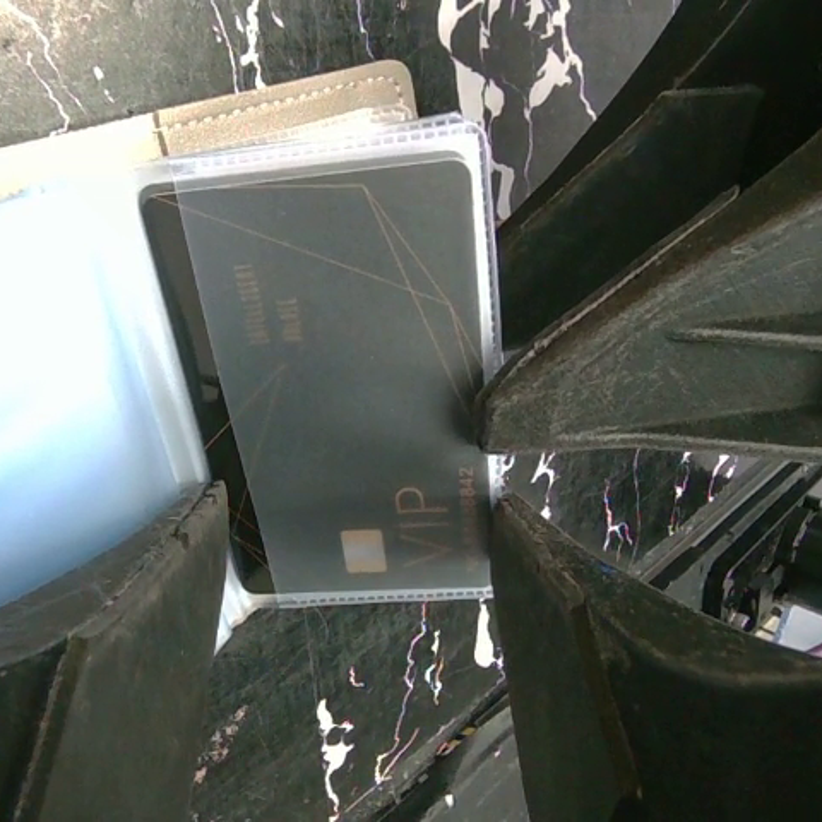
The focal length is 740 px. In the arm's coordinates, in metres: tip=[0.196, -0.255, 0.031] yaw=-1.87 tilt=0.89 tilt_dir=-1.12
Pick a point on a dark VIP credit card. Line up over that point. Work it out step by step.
Dark VIP credit card: at (324, 273)
Going straight down, the gripper lands at: (356, 506)
Gap right in the picture ≈ -0.014 m
Gap up in the picture ≈ 0.048 m
Picture right, in the arm's axes = (cos(yaw), sin(yaw)) = (cos(-1.87), sin(-1.87)) = (-0.295, -0.956)
Picture up, in the arm's axes = (-sin(yaw), cos(yaw)) = (0.956, -0.295)
Move = gap right × picture right + gap up × picture up = -0.014 × (-0.295, -0.956) + 0.048 × (0.956, -0.295) = (0.050, -0.001) m
New position = tip + move = (0.196, -0.255) + (0.050, -0.001) = (0.246, -0.256) m
Distance to move = √(0.050² + (-0.001)²) = 0.050 m
Lined up before moving (within 0.02 m)? 0.050 ≥ 0.02, so no
